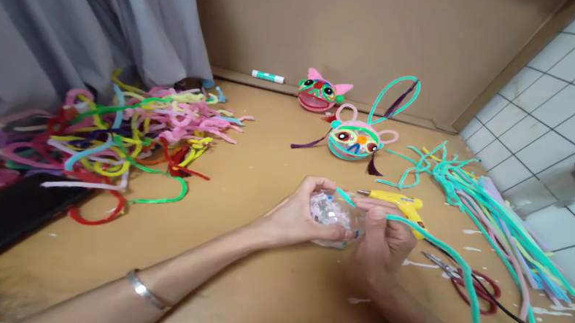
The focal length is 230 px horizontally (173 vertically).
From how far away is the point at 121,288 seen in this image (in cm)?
20.5

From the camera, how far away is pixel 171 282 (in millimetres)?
210

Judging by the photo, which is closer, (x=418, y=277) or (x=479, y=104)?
(x=418, y=277)

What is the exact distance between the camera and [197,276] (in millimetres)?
220

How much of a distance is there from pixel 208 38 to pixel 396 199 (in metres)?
0.781

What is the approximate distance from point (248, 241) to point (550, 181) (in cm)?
60.5

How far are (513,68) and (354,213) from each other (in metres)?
0.775

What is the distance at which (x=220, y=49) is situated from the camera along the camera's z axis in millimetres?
750

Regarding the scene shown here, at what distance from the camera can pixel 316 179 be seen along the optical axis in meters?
0.285

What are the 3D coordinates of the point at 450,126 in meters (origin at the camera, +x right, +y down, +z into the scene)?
(0.565, -0.163, 0.734)

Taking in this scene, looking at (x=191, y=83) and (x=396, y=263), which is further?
(x=191, y=83)

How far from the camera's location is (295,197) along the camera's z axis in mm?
271

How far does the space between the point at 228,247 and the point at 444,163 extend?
1.794ft

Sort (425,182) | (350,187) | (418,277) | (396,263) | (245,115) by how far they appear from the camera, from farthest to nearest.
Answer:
(245,115), (425,182), (350,187), (418,277), (396,263)

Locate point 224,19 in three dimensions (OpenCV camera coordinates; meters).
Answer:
(-0.165, -0.511, 0.711)

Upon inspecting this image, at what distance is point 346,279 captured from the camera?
271 mm

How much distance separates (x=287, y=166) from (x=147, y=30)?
1.175 ft

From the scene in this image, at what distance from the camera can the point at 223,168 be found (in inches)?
16.87

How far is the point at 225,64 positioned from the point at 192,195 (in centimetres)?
60.2

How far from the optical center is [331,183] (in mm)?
290

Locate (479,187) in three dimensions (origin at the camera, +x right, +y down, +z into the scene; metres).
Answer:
(0.417, 0.074, 0.435)

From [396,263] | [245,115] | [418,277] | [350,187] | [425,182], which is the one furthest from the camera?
[245,115]

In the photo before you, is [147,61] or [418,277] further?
[147,61]
